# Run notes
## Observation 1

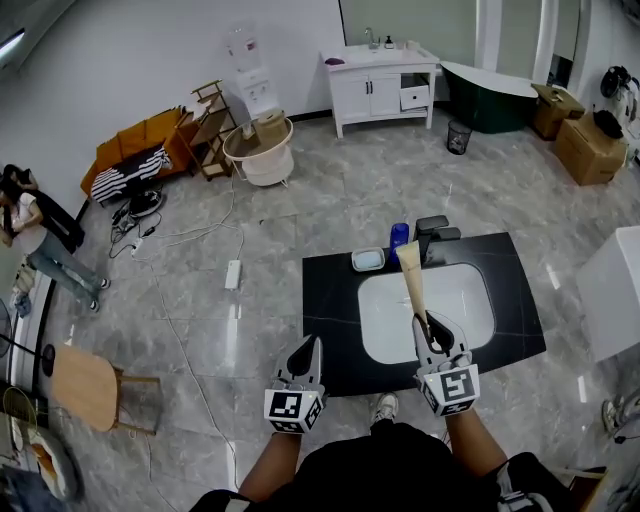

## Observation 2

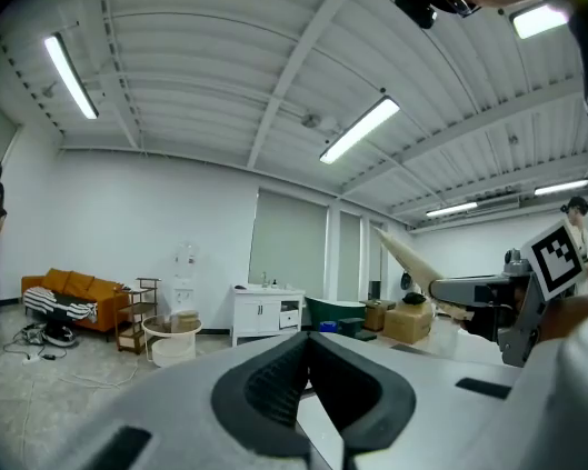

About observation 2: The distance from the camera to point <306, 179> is 3.26m.
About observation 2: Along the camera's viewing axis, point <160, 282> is 2.15m out.
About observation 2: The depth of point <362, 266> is 3.85m.
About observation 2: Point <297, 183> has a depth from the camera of 3.46m.
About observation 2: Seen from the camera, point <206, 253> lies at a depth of 2.53m.
